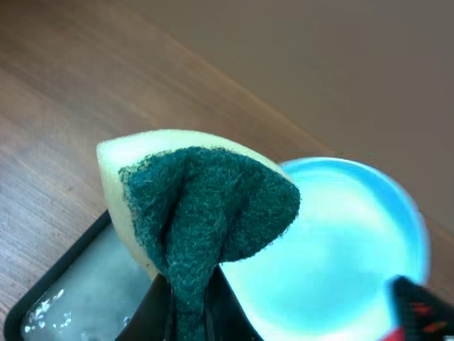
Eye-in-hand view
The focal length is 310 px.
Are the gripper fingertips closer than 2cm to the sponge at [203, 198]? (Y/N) N.
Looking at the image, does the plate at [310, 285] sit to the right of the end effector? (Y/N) Y.
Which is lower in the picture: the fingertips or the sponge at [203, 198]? The fingertips.
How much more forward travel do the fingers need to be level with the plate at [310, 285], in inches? 5.4in.
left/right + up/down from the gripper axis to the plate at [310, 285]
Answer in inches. Right by 4.3in / down by 5.8in.
